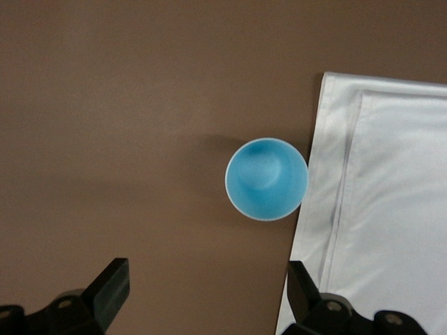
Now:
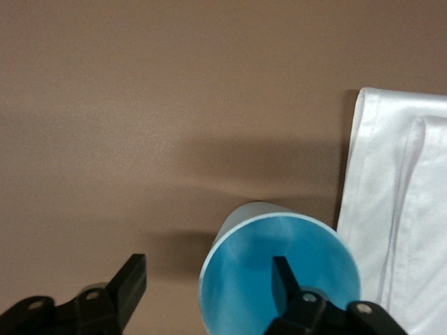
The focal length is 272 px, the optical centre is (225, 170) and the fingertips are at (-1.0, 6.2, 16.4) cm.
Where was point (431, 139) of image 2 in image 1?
[365, 104]
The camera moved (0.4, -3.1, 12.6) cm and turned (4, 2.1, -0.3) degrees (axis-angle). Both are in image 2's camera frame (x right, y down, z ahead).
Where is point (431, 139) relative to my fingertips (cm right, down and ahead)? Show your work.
Match in image 1: (365, 104)
Lens distortion: small
Without the rotation = (365, 104) rotated by (-4, -2.1, 0.3) degrees = (351, 125)
Disparity in x = 351 - 431 = -80 px
Pixels from centre = 351 - 225 = 126 px
Depth = (focal length * move right - pixels from centre * move ahead) / disparity = (272 * 0.4 - 126 * 12.6) / (-80) = (108.8 - 1587.6) / (-80) = -1478.8 / (-80) = 18.5 cm
Right of the camera: about 14.2 cm
Down from the camera: about -2.1 cm
Offset = (right, down, depth) - fingertips = (14.2, -2.1, 18.5) - (-1.0, 6.2, 16.4) = (15.2, -8.3, 2.1) cm
Between the fingers? no
